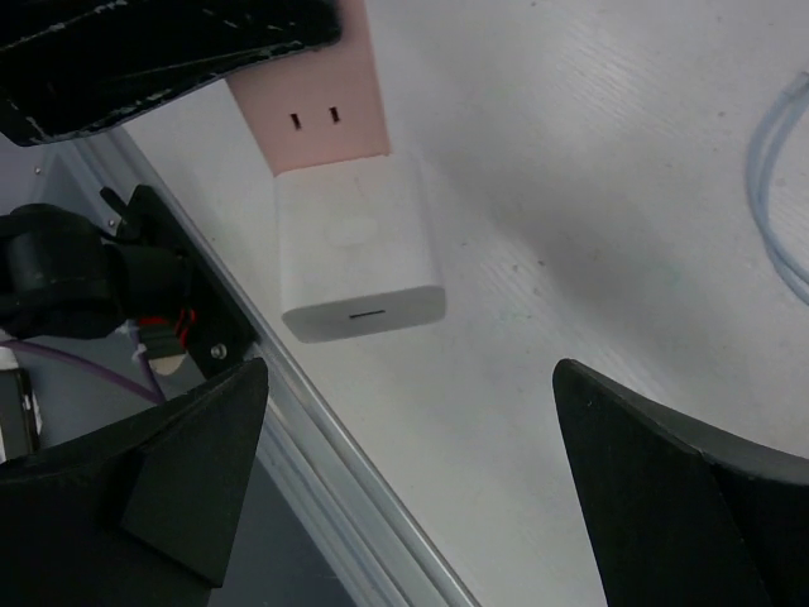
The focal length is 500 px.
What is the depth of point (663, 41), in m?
0.24
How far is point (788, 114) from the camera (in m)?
0.22
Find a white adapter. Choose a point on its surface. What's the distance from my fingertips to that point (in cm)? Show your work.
Where the fingertips would meet: at (409, 371), depth ≈ 14.9 cm
White adapter: at (360, 275), depth ≈ 15.5 cm
Ahead = object depth - fingertip depth = 15.5 - 14.9 = 0.6 cm
Right of the fingertips ≈ -1.5 cm
Down from the fingertips ≈ -2.9 cm
Straight-line distance = sqrt(ahead^2 + right^2 + down^2) = sqrt(0.6^2 + (-1.5)^2 + (-2.9)^2) = 3.3 cm
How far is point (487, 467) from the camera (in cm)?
31.2
